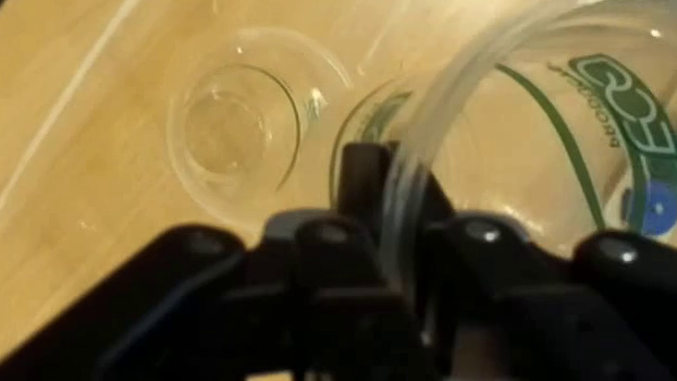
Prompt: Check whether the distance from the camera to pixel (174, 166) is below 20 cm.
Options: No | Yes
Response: No

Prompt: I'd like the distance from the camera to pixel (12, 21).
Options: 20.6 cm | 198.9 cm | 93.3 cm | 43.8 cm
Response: 43.8 cm

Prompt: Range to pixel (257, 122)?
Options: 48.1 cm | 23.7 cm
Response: 48.1 cm

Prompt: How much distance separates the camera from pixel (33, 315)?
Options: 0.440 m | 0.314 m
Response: 0.440 m

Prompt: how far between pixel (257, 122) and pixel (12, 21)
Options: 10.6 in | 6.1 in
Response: 6.1 in

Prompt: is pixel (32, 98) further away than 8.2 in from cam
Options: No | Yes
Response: Yes

